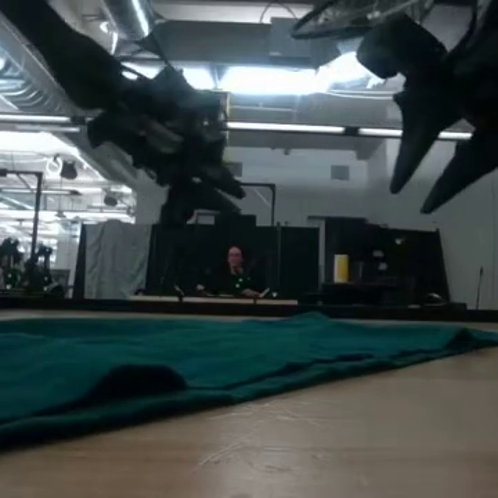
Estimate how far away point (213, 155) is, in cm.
53.3
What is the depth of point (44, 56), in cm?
53.1
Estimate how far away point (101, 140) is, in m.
0.58
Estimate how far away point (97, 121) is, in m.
0.56
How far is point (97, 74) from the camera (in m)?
0.52
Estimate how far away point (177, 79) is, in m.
0.60
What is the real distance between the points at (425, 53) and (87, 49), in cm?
39.4
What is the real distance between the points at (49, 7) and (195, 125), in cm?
21.3
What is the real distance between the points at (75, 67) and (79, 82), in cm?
1.6
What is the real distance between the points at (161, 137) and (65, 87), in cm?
13.6
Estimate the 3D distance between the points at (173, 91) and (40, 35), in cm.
16.0
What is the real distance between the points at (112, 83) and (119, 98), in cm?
6.9
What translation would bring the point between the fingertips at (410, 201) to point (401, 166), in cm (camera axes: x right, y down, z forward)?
-1.0, -2.5, -1.2
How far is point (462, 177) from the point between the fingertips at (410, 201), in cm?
4.1
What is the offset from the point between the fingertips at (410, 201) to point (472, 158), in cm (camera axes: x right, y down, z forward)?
4.4, -3.2, -1.0
